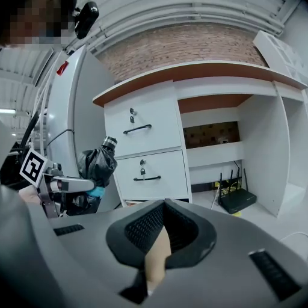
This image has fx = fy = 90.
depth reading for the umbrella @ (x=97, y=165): 20 centimetres
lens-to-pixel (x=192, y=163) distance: 67 centimetres
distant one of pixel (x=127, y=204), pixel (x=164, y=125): Pixel (x=127, y=204)
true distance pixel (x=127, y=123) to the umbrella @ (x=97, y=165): 21 centimetres
